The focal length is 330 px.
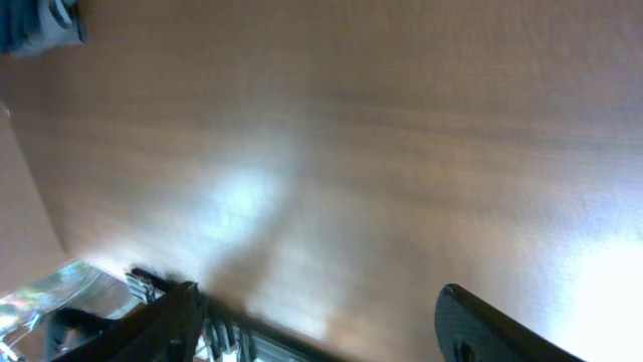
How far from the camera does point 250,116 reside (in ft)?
1.277

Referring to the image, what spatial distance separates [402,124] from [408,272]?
16.0 cm

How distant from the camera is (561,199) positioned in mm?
257

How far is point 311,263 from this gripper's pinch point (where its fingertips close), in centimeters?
33.4

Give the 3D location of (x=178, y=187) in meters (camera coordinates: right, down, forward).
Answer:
(-0.221, 0.012, 0.512)

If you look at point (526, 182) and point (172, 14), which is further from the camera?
point (172, 14)

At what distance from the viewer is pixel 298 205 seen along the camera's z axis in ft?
1.306

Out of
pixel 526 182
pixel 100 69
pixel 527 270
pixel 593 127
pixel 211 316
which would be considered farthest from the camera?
pixel 211 316

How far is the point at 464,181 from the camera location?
0.951 feet

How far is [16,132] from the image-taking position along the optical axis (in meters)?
0.768

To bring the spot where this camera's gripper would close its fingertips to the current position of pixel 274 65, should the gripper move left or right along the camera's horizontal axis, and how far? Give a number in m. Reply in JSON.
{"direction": "left", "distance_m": 0.047}

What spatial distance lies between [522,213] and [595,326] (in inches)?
4.52

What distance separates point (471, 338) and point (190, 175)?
1.549 feet

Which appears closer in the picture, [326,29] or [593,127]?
[593,127]

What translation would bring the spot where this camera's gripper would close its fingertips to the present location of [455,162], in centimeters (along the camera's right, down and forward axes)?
(12.2, -5.0, 19.4)

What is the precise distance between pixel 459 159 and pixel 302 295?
0.926 feet

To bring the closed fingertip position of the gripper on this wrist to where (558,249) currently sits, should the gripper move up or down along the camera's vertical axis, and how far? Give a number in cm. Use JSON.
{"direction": "down", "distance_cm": 2.4}

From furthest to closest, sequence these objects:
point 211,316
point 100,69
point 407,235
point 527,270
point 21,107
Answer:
1. point 21,107
2. point 211,316
3. point 100,69
4. point 407,235
5. point 527,270

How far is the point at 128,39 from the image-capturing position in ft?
1.490

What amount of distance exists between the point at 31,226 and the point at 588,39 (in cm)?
112.3

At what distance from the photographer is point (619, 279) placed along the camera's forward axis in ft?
0.837

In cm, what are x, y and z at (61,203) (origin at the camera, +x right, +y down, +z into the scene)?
(-61.9, 5.7, 77.7)

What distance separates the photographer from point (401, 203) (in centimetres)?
32.9

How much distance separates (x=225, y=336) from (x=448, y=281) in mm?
401

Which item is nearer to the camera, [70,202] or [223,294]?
[223,294]

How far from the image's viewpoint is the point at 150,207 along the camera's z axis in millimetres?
576

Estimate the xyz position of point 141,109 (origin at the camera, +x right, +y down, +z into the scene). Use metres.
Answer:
(-0.270, -0.108, 0.494)
